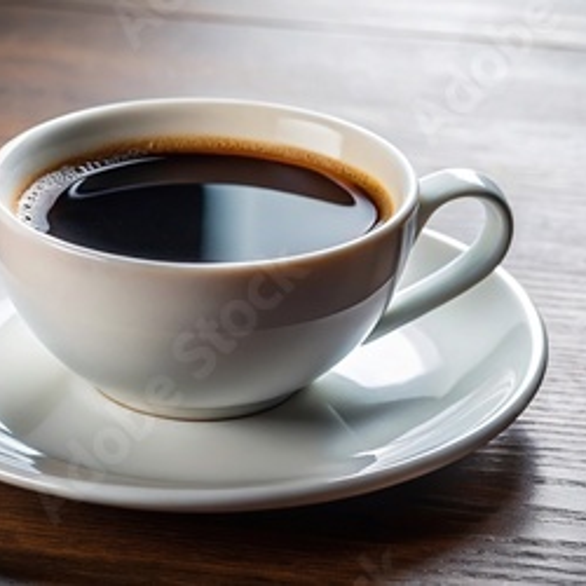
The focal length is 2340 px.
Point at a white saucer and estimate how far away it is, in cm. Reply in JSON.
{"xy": [174, 462], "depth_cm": 50.0}
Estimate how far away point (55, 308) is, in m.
0.505
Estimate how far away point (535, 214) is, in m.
0.651
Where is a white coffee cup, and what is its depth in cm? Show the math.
Location: (223, 301)
Opposite edges: (8, 277), (505, 254)
Apparent size = sqrt((505 - 8)^2 + (277 - 254)^2) = 498 px
Real size: about 10.7 cm
Distance from the camera = focal length * real size / apparent size = 2340 * 10.7 / 498 = 50.3 cm
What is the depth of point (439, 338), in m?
0.562
